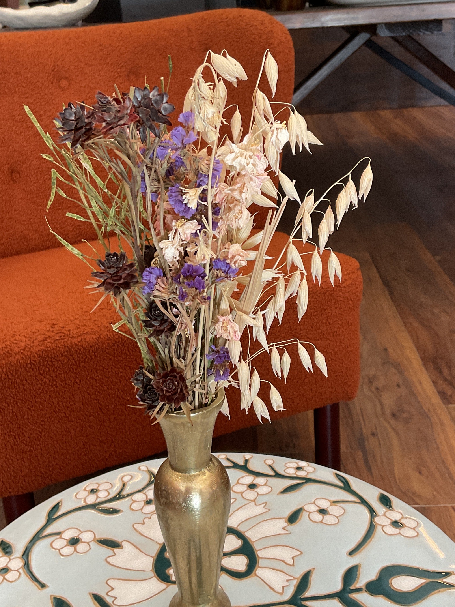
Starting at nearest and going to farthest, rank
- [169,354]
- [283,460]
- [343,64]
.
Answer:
[169,354]
[283,460]
[343,64]

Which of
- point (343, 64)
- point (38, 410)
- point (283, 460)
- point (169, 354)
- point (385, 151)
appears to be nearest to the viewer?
point (169, 354)

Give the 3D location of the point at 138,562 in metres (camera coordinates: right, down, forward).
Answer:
(-0.08, 0.24, 0.67)

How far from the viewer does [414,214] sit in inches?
110

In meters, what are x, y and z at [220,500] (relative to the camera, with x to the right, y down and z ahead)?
(-0.01, 0.15, 0.56)

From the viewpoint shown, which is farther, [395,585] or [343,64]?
[343,64]

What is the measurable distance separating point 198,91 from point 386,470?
1031mm

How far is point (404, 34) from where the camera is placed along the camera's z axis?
2.05 m

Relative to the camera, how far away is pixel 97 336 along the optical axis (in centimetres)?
100

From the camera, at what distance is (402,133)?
4.02 m

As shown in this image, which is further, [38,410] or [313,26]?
[313,26]

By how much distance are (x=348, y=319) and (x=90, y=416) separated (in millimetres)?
423

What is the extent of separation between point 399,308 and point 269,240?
1.56 meters

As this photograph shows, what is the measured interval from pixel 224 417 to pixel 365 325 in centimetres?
88

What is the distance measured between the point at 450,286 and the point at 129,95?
1829mm

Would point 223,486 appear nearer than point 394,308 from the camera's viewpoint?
Yes

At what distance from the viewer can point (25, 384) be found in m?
0.99

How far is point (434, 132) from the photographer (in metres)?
4.04

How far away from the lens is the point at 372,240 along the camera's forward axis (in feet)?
8.28

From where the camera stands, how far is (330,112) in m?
4.68

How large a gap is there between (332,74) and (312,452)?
3.72 meters

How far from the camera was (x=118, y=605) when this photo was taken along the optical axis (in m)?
0.62

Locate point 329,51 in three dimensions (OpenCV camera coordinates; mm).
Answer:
(617, -1522, 4337)
